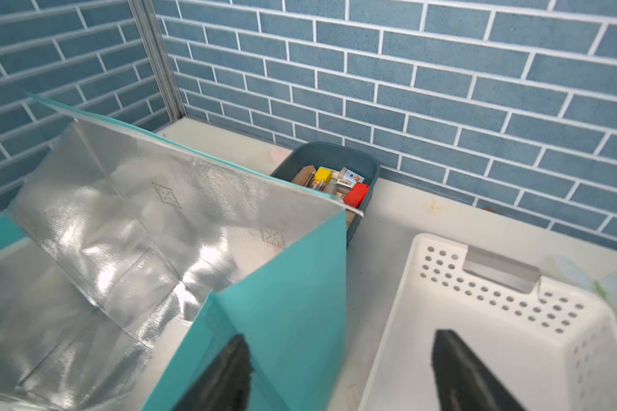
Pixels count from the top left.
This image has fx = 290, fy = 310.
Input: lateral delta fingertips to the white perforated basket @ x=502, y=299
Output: right by 21.2 centimetres
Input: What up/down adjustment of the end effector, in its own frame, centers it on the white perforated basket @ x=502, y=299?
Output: down by 21.3 centimetres
